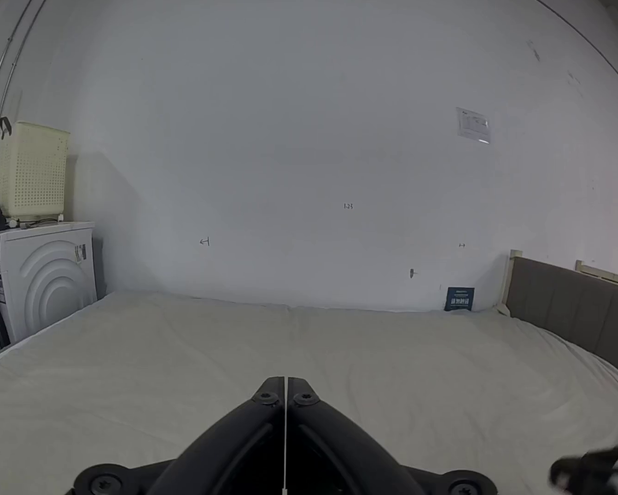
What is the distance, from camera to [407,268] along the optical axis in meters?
1.191

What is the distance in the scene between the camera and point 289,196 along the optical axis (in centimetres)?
113.7

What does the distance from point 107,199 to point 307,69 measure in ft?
3.968

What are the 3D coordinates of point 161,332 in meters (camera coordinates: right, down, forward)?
(-0.455, 0.263, 0.700)

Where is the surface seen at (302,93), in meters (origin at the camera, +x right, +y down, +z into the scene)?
(-0.020, -0.711, 1.086)

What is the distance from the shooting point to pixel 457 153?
1.141 m

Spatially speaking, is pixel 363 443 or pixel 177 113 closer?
pixel 363 443

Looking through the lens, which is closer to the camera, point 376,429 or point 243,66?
point 376,429

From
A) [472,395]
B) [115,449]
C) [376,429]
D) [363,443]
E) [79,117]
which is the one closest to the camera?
[363,443]

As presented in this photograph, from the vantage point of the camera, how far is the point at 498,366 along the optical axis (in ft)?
2.040

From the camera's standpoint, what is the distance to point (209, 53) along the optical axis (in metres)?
1.034

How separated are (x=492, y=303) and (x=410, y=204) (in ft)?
2.486

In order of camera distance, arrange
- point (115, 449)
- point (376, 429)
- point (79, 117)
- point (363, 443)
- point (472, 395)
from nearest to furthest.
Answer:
point (363, 443), point (115, 449), point (376, 429), point (472, 395), point (79, 117)

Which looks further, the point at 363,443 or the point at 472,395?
the point at 472,395

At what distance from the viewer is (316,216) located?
1151mm

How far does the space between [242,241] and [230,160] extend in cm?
37.4

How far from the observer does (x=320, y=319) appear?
0.983m

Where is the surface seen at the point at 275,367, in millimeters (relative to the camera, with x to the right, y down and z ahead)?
(-82, 304, 616)

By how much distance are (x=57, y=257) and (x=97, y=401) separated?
78.3 centimetres

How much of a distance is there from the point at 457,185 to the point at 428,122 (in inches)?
13.21

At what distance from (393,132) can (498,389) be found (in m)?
1.095

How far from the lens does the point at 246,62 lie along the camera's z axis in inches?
41.46

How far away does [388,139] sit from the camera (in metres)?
1.125
